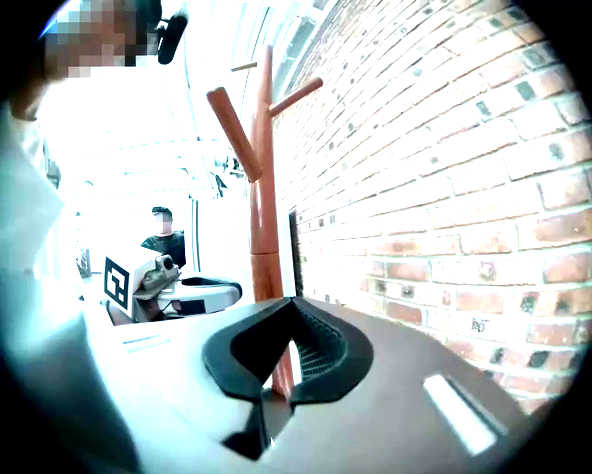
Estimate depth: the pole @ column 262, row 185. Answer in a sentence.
The range from the camera to the pole @ column 262, row 185 is 13.9 centimeters.
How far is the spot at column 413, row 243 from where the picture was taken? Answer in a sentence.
The z-distance from the camera to the spot at column 413, row 243 is 27.2 centimeters.
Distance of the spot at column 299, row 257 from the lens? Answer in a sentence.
In this image, the depth of the spot at column 299, row 257 is roughly 85.4 centimeters.
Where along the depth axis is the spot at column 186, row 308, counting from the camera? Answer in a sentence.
Seen from the camera, the spot at column 186, row 308 lies at a depth of 12.4 centimeters.
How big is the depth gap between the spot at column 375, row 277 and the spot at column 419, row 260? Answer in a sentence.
Relative to the camera, the spot at column 375, row 277 is deeper than the spot at column 419, row 260 by 11.8 centimeters.
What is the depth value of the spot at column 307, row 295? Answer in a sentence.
From where the picture was taken, the spot at column 307, row 295 is about 77.9 centimeters away.
